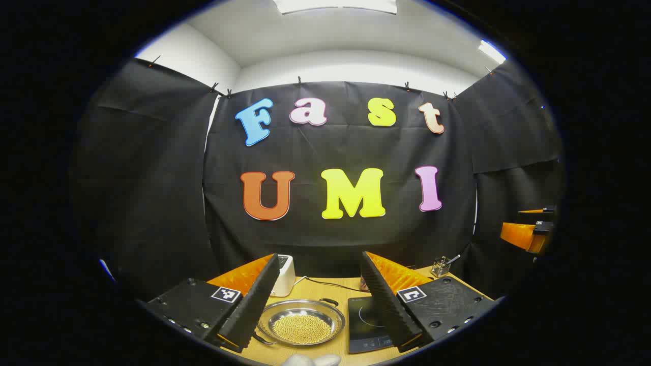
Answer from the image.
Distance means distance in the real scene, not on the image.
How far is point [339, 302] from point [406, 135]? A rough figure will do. 969 mm
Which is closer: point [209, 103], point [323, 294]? Point [323, 294]
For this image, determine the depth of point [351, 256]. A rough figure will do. 755 mm
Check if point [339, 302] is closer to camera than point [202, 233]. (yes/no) Yes
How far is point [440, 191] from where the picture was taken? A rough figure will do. 757 mm
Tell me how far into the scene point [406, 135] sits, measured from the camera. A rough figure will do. 782 mm
